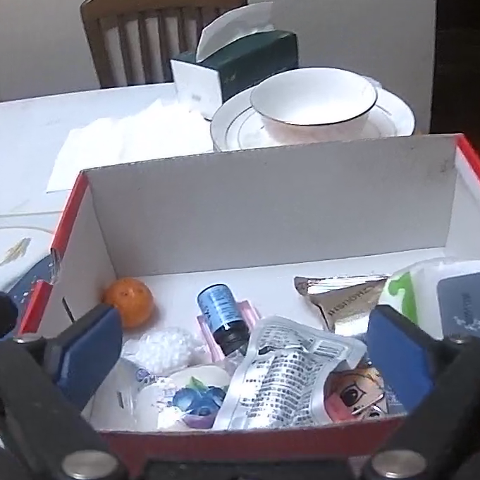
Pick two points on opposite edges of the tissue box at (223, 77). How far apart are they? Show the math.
Actual size ≈ 16.5 cm
Opposite edges: (177, 91), (298, 57)
Apparent size = √((298 − 177)² + (91 − 57)²) = 126 px
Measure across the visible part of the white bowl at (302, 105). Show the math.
Actual size ≈ 11.4 cm
Opposite edges: (252, 107), (376, 101)
Apparent size = √((376 − 252)² + (107 − 101)²) = 124 px
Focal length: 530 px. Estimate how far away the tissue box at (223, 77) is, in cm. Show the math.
Depth = focal length × actual size / apparent size = 530 × 16.5 / 126 = 69.4 cm
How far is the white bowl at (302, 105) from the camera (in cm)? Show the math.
Depth = focal length × actual size / apparent size = 530 × 11.4 / 124 = 48.7 cm
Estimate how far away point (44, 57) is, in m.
1.395
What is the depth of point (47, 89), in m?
1.452
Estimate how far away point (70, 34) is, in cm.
135.7
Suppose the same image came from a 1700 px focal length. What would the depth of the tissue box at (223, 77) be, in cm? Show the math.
Depth = focal length × actual size / apparent size = 1700 × 16.5 / 126 = 222.6 cm
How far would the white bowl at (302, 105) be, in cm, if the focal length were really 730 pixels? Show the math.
Depth = focal length × actual size / apparent size = 730 × 11.4 / 124 = 67.1 cm
